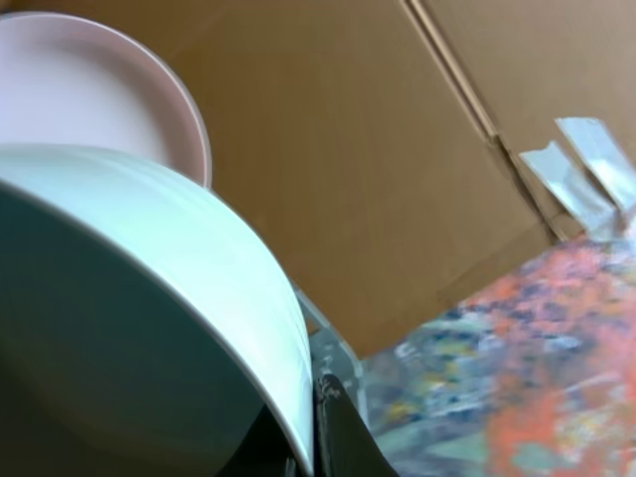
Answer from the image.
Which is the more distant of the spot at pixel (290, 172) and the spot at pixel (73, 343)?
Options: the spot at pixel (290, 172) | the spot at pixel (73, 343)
the spot at pixel (290, 172)

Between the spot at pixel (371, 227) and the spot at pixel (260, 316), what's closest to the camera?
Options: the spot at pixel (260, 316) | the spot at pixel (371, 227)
the spot at pixel (260, 316)

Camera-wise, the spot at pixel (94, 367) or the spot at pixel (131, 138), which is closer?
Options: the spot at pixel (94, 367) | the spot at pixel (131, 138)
the spot at pixel (94, 367)

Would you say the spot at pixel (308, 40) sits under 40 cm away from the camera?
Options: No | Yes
No

